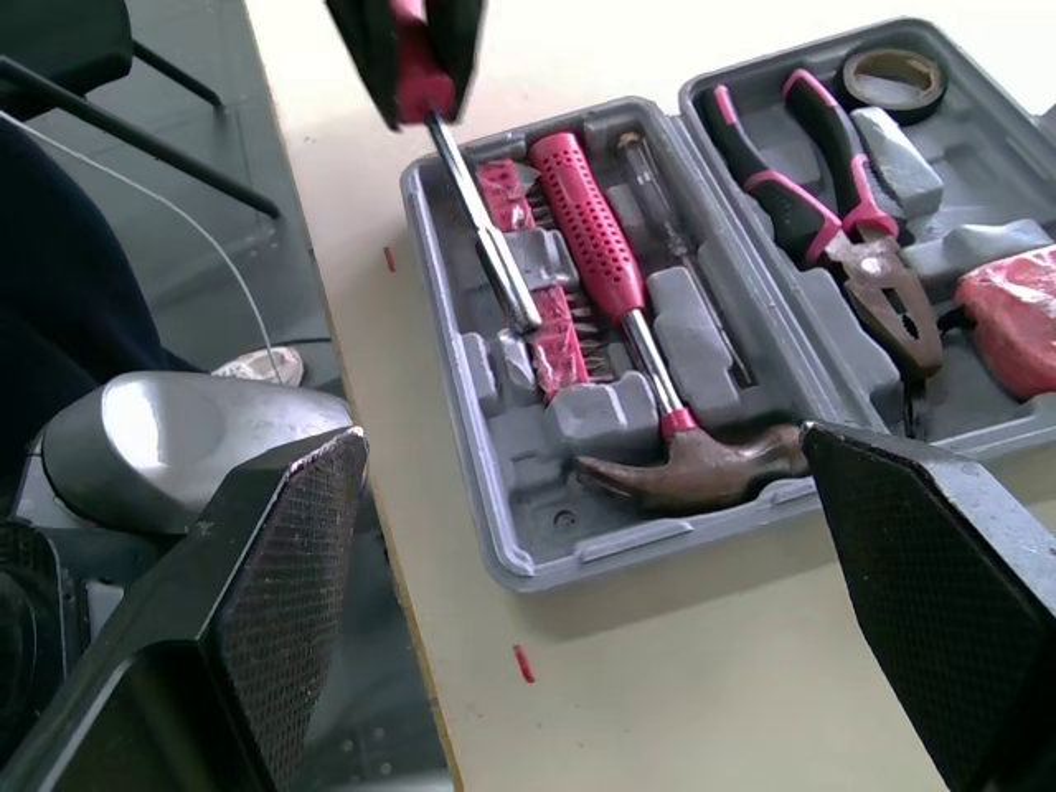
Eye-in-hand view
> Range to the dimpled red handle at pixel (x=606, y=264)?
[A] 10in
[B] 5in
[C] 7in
A
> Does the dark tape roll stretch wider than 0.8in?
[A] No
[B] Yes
B
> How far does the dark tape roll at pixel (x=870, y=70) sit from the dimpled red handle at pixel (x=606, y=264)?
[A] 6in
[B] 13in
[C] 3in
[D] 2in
A
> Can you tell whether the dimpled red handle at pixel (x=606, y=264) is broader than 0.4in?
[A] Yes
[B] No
A
